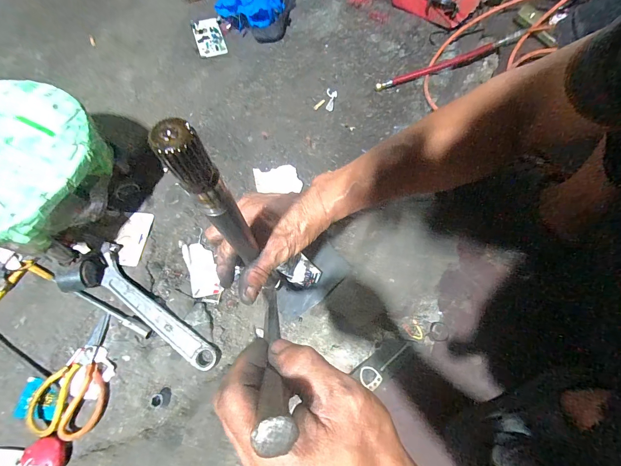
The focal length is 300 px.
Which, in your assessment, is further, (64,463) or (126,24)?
(126,24)

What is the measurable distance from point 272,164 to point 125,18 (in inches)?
25.80

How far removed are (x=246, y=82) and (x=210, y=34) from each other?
0.192 metres

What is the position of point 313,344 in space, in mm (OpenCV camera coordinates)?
(4, 183, 499)

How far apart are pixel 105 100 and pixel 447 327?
0.856 meters

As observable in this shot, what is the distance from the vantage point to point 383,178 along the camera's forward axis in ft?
0.973

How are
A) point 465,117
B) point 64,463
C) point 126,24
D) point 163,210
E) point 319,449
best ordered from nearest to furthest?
1. point 319,449
2. point 465,117
3. point 64,463
4. point 163,210
5. point 126,24

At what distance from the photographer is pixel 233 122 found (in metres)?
0.692

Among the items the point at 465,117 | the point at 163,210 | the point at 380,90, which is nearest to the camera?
the point at 465,117

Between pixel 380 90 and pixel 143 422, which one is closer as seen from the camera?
pixel 143 422

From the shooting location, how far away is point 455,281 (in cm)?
49.1

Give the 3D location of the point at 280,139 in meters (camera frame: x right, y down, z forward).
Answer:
(-0.069, -0.211, 0.685)

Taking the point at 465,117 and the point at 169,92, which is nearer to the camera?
the point at 465,117

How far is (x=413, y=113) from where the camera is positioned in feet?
2.251

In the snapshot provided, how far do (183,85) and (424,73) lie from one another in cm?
58.1

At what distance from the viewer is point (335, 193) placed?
304 millimetres

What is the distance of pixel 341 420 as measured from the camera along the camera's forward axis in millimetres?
152

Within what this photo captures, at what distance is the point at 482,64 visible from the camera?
706 millimetres

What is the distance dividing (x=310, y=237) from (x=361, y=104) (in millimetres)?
540

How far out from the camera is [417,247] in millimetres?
513

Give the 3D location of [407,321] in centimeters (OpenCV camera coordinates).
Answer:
(15.1, 13.8, 47.1)

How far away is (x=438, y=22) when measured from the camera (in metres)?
0.780

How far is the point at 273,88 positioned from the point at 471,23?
1.654ft
